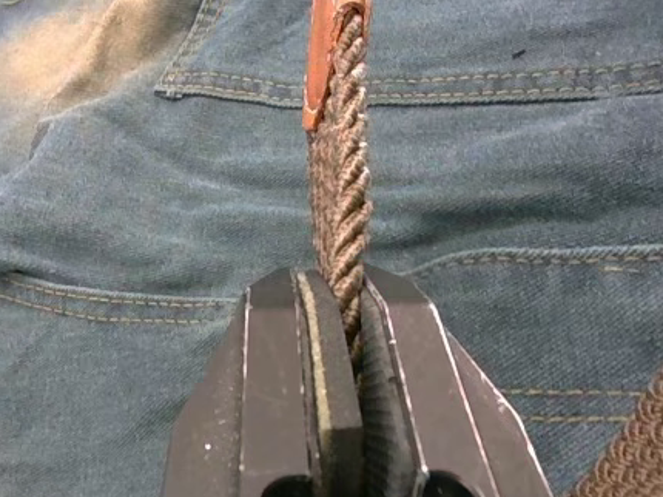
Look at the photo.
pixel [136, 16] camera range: 269 mm
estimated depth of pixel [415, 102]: 202 mm
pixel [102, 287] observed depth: 204 mm
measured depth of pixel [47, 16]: 335 mm
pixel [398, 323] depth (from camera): 73 mm
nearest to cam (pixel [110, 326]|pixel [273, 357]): pixel [273, 357]
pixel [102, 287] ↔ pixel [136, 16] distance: 135 mm
